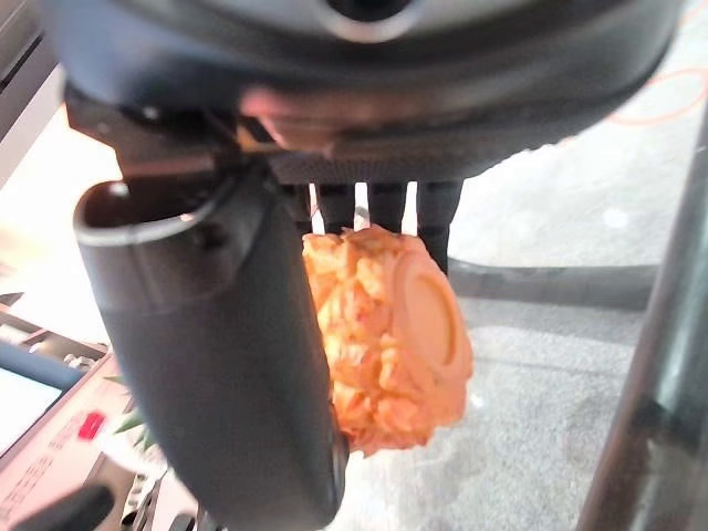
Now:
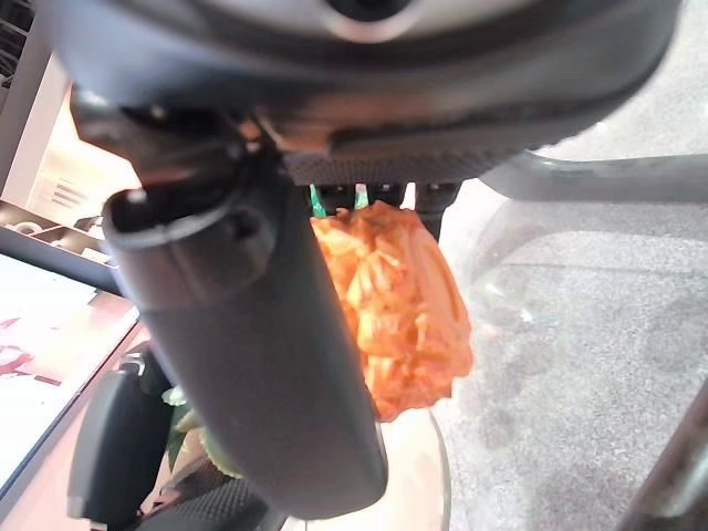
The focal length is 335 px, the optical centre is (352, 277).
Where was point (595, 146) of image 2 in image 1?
[505, 253]
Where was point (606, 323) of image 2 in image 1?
[530, 420]
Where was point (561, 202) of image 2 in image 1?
[483, 299]
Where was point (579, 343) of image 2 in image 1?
[508, 441]
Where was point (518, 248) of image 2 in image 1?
hidden
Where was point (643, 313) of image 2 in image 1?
[560, 410]
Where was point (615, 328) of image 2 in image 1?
[538, 425]
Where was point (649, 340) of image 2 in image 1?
[569, 438]
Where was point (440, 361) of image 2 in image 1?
moved
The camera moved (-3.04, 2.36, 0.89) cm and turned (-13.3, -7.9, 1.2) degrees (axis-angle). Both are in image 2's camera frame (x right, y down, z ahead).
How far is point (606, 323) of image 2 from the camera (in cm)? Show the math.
Match in image 1: (530, 420)
Lens distortion: small
Without the rotation = (530, 420) rotated by (13.3, 7.9, -1.2) degrees = (581, 339)
Disparity in x = 581 - 606 = -25 px
Pixels from centre = 581 - 352 = 229 px
Depth = (focal length · move right - pixels from centre · move ahead) / disparity = (335 · (-3.04) - 229 · 0.89) / (-25) = (-1018.4 - 203.81) / (-25) = -1222.21 / (-25) = 48.9 cm
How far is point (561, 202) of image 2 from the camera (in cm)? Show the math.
Match in image 1: (483, 299)
Lens distortion: small
Without the rotation = (483, 299) rotated by (13.3, 7.9, -1.2) degrees = (542, 216)
Disparity in x = 542 - 561 = -19 px
Pixels from centre = 542 - 352 = 190 px
Depth = (focal length · move right - pixels from centre · move ahead) / disparity = (335 · (-3.04) - 190 · 0.89) / (-19) = (-1018.4 - 169.1) / (-19) = -1187.5 / (-19) = 62.5 cm
